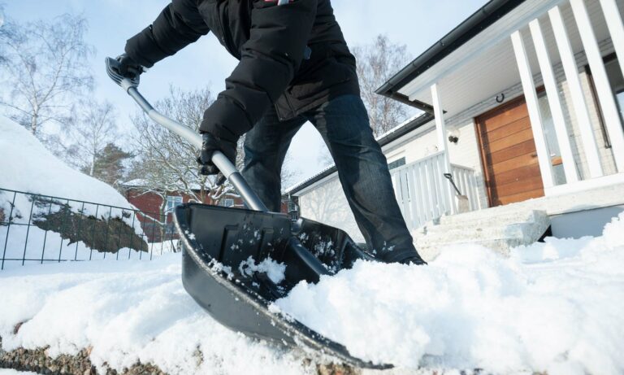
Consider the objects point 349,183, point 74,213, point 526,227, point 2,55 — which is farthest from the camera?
point 2,55

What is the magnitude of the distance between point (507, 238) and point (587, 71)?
3.66 m

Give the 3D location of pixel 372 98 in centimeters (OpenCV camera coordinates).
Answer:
(258, -378, 1320)

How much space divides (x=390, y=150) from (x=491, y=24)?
4413mm

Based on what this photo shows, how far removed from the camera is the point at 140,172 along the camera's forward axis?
46.4 ft

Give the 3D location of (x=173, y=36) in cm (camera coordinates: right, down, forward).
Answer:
(-80, -87, 179)

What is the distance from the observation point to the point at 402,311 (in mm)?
475

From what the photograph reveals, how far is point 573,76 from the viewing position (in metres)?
3.14

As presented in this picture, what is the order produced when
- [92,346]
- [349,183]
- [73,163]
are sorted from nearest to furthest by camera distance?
[92,346], [349,183], [73,163]

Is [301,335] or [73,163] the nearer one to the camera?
[301,335]

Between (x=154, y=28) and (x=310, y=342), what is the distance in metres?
1.99

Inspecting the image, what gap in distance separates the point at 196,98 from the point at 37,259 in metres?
11.3

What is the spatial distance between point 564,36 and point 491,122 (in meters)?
2.50

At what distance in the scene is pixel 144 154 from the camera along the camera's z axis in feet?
44.8

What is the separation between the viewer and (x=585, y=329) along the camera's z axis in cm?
40

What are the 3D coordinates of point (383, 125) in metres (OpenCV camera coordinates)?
(3.04, -2.64, 13.23)

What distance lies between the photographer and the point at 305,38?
1161 mm

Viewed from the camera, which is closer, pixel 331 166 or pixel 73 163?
pixel 331 166

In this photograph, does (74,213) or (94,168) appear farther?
(94,168)

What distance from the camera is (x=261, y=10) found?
3.72 feet

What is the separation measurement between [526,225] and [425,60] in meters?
2.93

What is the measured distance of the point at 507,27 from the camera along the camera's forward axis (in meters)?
3.82

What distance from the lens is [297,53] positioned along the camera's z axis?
114 cm
